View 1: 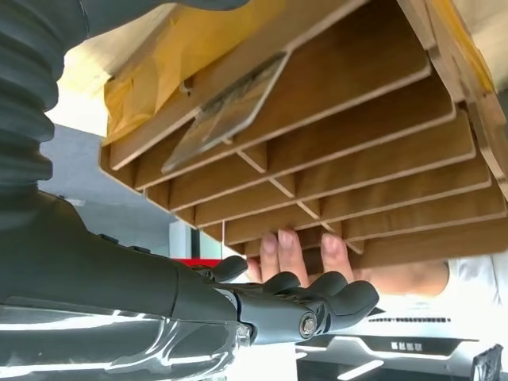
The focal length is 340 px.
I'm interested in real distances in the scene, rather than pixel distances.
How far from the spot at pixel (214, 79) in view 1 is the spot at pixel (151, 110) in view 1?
Roughly 57 mm
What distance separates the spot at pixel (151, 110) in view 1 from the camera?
Roughly 198 mm
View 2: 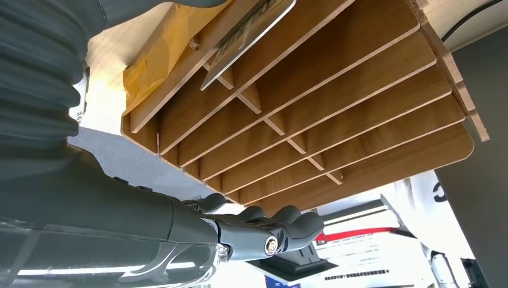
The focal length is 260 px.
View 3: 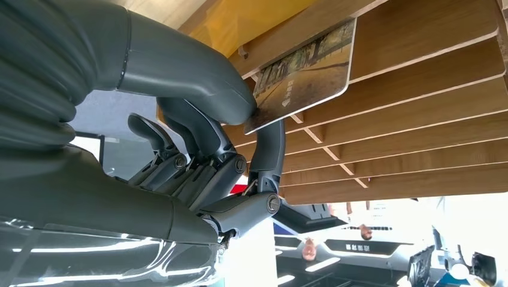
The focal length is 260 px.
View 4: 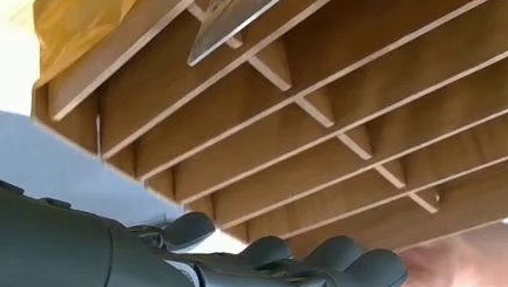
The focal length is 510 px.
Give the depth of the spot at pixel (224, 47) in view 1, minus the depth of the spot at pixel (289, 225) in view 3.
-1098 mm
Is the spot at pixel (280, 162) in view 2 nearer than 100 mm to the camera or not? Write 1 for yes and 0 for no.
0
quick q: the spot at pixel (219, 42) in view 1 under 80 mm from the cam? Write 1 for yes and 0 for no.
0
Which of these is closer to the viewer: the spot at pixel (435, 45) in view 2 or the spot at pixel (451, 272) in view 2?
The spot at pixel (435, 45) in view 2
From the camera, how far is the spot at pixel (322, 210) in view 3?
Roughly 1414 mm
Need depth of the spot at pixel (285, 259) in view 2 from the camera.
Roughly 1319 mm
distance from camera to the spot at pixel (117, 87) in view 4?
Roughly 234 mm
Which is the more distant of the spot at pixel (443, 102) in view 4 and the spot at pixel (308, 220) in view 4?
The spot at pixel (308, 220) in view 4
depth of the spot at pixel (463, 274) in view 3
Roughly 1537 mm
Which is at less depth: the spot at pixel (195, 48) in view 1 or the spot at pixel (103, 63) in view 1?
The spot at pixel (195, 48) in view 1
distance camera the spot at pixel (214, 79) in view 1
Roughly 157 mm
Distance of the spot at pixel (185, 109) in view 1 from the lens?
Roughly 170 mm
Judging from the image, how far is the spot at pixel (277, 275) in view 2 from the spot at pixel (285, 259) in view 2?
Roughly 143 mm
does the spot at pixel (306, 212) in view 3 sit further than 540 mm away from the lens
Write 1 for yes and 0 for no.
1
